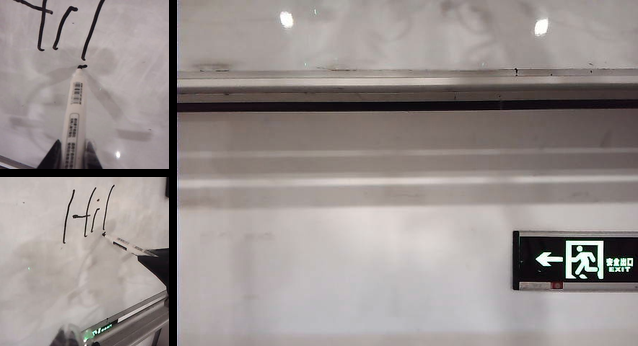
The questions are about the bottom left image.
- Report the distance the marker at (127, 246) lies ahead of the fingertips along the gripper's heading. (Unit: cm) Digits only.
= 26.0
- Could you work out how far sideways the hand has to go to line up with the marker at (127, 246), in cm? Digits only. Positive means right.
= +7.7
